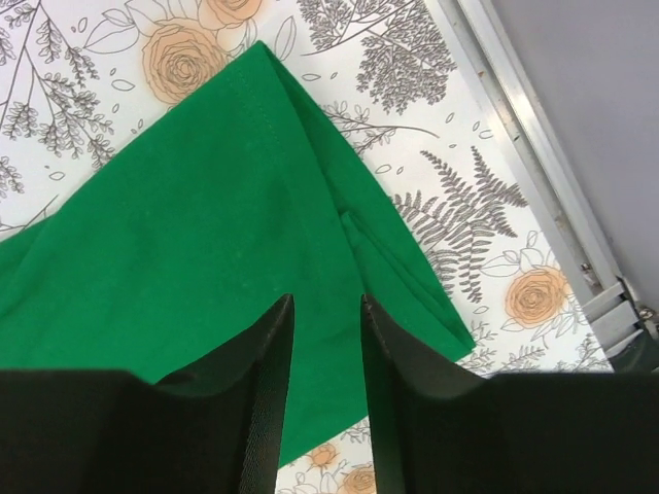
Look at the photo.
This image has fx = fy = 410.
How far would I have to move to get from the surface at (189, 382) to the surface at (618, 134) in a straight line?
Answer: 23 cm
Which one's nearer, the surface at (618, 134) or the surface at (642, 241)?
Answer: the surface at (618, 134)
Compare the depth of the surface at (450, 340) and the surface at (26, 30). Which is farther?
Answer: the surface at (450, 340)
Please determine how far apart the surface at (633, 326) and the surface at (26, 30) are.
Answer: 39 cm
